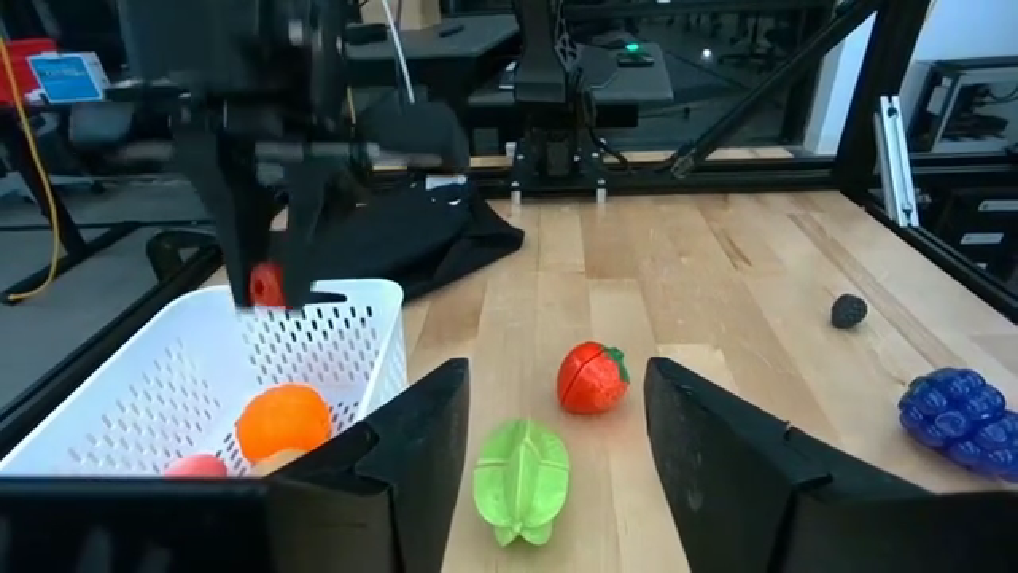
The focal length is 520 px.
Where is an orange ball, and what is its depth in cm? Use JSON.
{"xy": [283, 419], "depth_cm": 29.4}
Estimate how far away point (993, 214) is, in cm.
63.5
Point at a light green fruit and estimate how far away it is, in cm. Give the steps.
Position in the image: (520, 470)
Edge pixels: (521, 420), (521, 537)
Span in pixels = 537 - 420 = 117 px
True span: about 6.0 cm
Depth = focal length * true span / span in pixels = 520 * 6.0 / 117 = 26.7 cm
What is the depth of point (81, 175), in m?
3.298
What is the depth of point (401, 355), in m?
0.319
